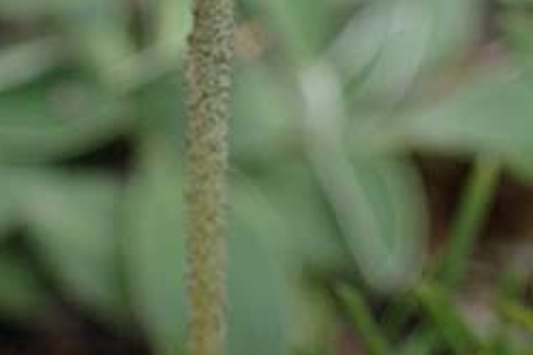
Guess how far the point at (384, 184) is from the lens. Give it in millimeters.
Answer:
roughly 151 millimetres
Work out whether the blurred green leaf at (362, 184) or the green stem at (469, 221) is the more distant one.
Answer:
the blurred green leaf
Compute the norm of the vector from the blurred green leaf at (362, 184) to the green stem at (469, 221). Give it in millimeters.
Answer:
roughly 27 millimetres
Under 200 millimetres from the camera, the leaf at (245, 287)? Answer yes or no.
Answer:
yes
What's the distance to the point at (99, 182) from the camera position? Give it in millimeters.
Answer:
roughly 153 millimetres
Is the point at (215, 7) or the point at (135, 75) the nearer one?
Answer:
the point at (215, 7)
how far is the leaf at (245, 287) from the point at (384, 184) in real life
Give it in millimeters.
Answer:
roughly 14 millimetres
